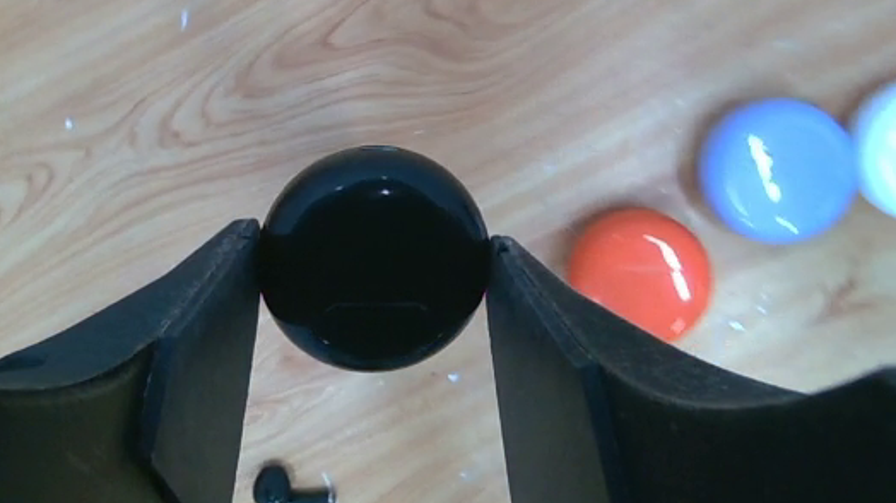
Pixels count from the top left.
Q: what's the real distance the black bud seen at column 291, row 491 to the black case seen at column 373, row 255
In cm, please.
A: approx 18.2 cm
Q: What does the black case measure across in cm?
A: About 4.7 cm across.
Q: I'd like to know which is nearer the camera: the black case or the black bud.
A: The closer one is the black case.
